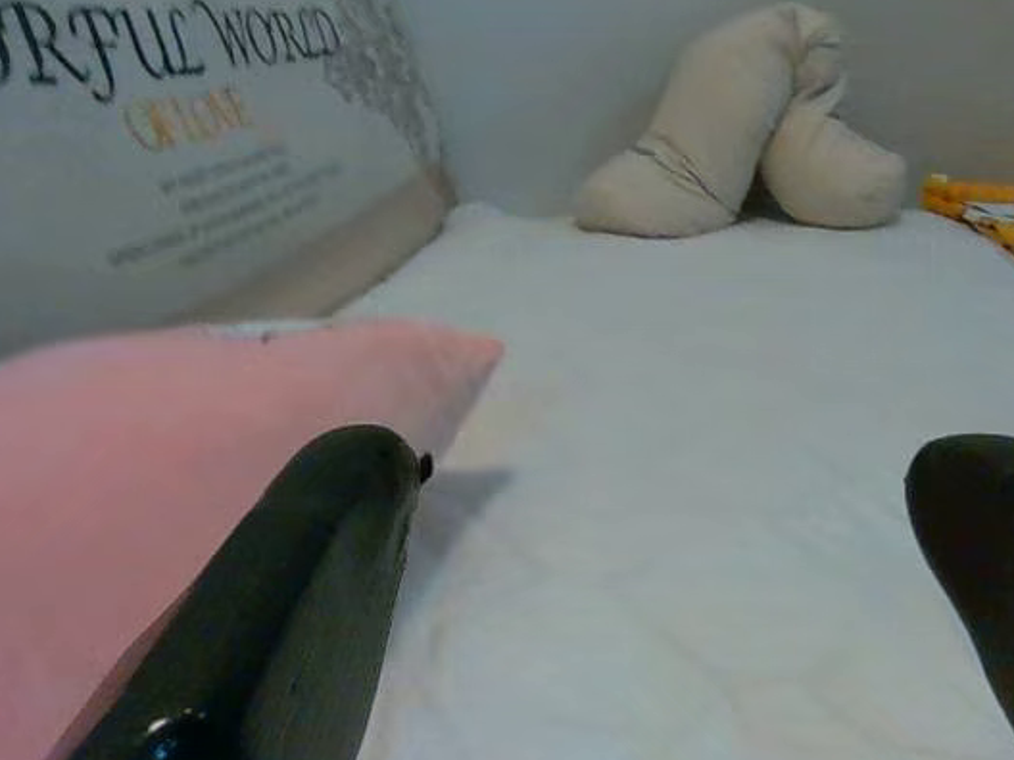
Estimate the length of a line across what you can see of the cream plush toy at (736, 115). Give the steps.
Real size ≈ 24.8 cm
Opposite edges: (732, 22), (741, 208)
Size in pixels = √((741 - 732)² + (208 - 22)²) = 186 px
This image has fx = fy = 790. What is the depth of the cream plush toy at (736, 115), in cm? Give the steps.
Distance from the camera = focal length × real size / size in pixels = 790 × 24.8 / 186 = 105.3 cm
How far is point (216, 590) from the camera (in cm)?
6.5
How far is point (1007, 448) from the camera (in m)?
0.090
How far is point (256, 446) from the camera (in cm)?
29.5
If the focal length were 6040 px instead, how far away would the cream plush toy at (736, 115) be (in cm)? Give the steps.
Distance from the camera = focal length × real size / size in pixels = 6040 × 24.8 / 186 = 805.3 cm
